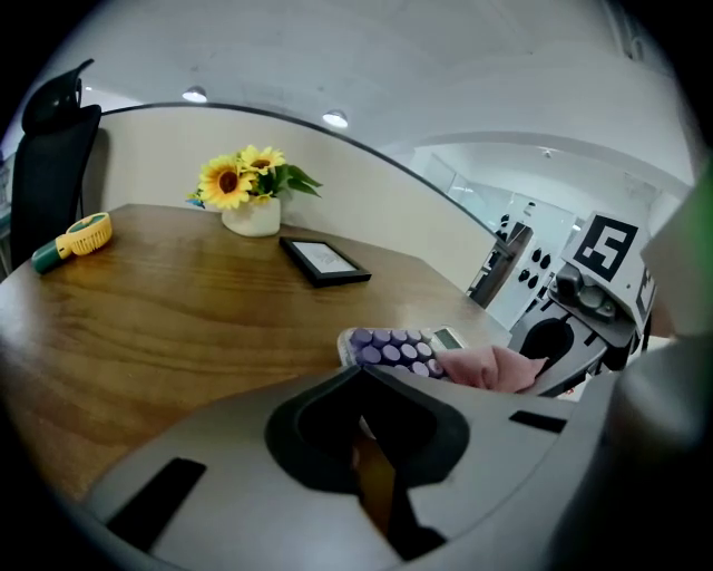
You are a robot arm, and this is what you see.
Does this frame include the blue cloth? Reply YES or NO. NO
